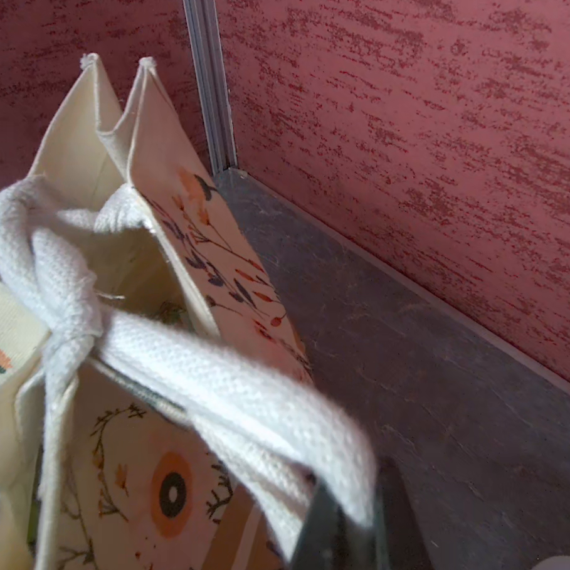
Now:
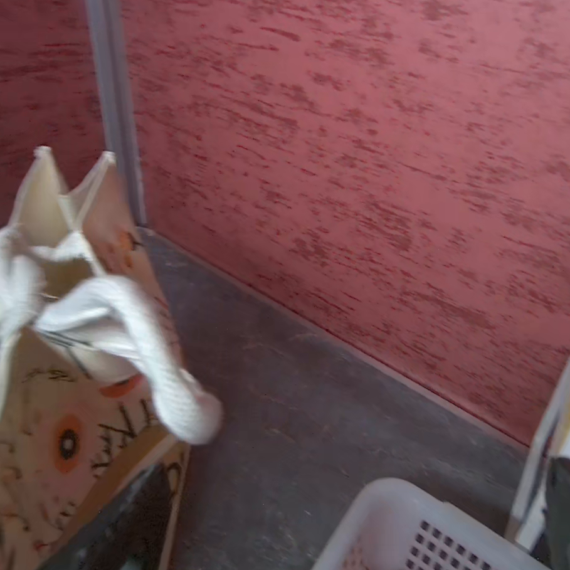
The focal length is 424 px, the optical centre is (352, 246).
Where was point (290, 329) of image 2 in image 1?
[401, 297]
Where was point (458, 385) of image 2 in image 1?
out of view
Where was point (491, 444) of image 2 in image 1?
out of view
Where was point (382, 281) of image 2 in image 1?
[527, 250]
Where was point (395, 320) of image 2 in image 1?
[538, 298]
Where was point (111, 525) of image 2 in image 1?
on the gripper
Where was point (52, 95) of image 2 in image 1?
[135, 19]
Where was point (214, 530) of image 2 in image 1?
hidden
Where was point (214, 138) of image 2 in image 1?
[313, 64]
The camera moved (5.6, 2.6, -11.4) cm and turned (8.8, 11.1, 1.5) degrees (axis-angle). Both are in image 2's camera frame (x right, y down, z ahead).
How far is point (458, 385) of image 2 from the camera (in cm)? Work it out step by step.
In image 1: out of view, so can't triangulate
Depth by eye ≈ 58.4 cm
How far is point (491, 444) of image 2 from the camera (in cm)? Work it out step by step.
In image 1: out of view, so can't triangulate
Depth by eye ≈ 52.8 cm
